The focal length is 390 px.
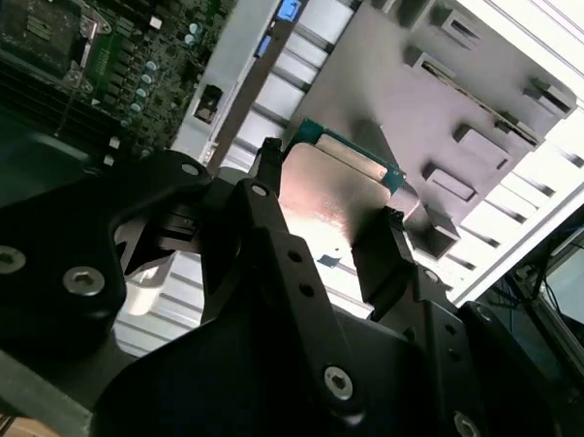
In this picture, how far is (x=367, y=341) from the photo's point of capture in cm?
8.2

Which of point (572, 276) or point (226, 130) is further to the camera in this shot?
point (572, 276)

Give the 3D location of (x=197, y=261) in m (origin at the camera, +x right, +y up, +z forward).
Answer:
(-0.115, -0.053, 0.469)

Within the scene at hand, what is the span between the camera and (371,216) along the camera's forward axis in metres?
0.146

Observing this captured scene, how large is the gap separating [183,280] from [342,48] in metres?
0.327

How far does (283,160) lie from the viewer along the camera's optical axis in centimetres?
13.7

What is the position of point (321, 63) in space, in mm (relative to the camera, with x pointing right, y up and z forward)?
(26, 139, 345)

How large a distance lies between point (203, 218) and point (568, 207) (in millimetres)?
451

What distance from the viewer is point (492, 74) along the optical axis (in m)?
0.339

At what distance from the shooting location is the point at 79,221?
2.95 inches

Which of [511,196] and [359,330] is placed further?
[511,196]

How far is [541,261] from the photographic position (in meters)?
1.204

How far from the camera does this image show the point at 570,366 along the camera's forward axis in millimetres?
1113

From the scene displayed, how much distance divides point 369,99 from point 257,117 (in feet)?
0.353

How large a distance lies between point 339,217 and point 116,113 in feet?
0.945

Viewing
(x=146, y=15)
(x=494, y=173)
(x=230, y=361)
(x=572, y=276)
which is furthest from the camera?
(x=572, y=276)

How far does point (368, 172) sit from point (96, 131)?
1.014 ft

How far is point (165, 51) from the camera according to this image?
1.060 feet

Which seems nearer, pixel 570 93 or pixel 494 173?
pixel 570 93

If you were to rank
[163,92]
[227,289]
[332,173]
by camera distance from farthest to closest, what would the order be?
[163,92] → [332,173] → [227,289]

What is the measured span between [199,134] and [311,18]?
0.186 meters

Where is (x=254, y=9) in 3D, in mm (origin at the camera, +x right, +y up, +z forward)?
(-17, 94, 173)

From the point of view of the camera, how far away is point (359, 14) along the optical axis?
31.8cm
